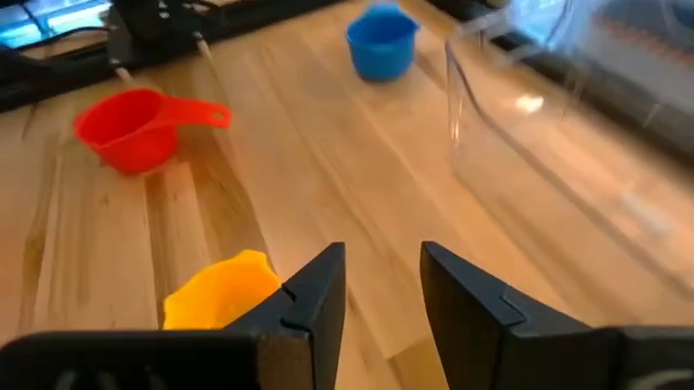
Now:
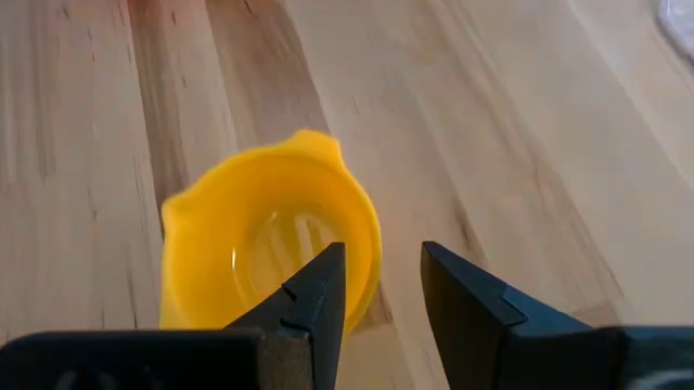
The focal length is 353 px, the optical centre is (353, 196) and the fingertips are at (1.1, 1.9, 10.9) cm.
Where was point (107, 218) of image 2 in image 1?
[122, 324]
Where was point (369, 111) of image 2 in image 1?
[292, 237]
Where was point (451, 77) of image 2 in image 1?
[341, 213]
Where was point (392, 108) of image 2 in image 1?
[306, 234]
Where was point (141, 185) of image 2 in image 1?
[147, 304]
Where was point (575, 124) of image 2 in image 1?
[413, 231]
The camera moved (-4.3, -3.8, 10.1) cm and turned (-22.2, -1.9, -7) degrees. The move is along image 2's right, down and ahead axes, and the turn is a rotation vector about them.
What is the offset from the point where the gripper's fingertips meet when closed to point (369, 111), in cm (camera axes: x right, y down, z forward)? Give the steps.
In image 1: (292, 237)
Lens distortion: small
Without the rotation = (292, 237) rotated by (22.2, 1.9, 7) degrees = (306, 91)
Shift in x = 306 - 369 = -63 px
Pixels from centre = 306 - 353 = -47 px
Depth = (focal length * move right - pixels from centre * move ahead) / shift = (353 * (-4.3) - (-47) * 10.1) / (-63) = (-1517.9 - (-474.7)) / (-63) = -1043.2 / (-63) = 16.6 cm
Right of the camera = (x - centre x) * depth / focal length = (369 - 353) * 16.6 / 353 = 0.8 cm
Down from the camera = (y - centre y) * depth / focal length = (111 - 196) * 16.6 / 353 = -4.0 cm
Offset = (right, down, depth) - fingertips = (0.8, -4.0, 16.6) - (1.1, 1.9, 10.9) = (-0.3, -5.9, 5.7) cm
Would closing now pinch that exact spot? no
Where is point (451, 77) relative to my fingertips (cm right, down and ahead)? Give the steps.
In image 1: (341, 213)
Lens distortion: small
Without the rotation = (341, 213) rotated by (22.2, 1.9, 7) degrees = (359, 71)
Shift in x = 359 - 451 = -92 px
Pixels from centre = 359 - 353 = 6 px
Depth = (focal length * move right - pixels from centre * move ahead) / shift = (353 * (-4.3) - 6 * 10.1) / (-92) = (-1517.9 - 60.6) / (-92) = -1578.5 / (-92) = 17.2 cm
Right of the camera = (x - centre x) * depth / focal length = (451 - 353) * 17.2 / 353 = 4.8 cm
Down from the camera = (y - centre y) * depth / focal length = (77 - 196) * 17.2 / 353 = -5.8 cm
Offset = (right, down, depth) - fingertips = (4.8, -5.8, 17.2) - (1.1, 1.9, 10.9) = (3.7, -7.7, 6.3) cm
Would closing now pinch that exact spot? no
